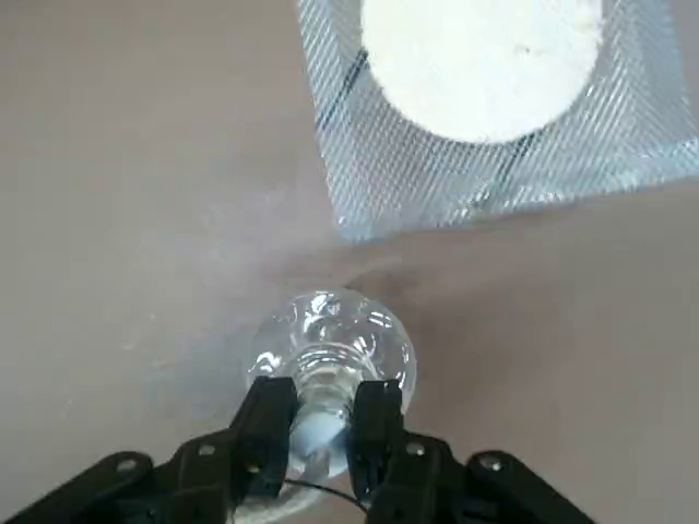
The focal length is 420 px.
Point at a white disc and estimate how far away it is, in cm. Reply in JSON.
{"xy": [482, 60], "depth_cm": 14.6}
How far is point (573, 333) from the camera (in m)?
0.284
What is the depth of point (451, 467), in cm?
9.8
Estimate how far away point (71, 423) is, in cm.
28.3
